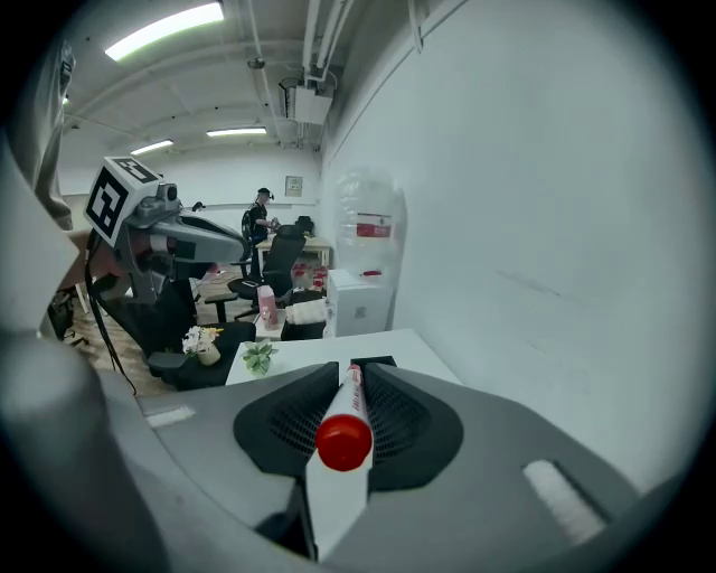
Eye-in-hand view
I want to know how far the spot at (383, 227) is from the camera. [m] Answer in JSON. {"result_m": 0.71}
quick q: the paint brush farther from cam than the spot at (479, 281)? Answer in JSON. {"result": null}
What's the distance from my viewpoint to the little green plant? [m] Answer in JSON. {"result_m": 0.34}
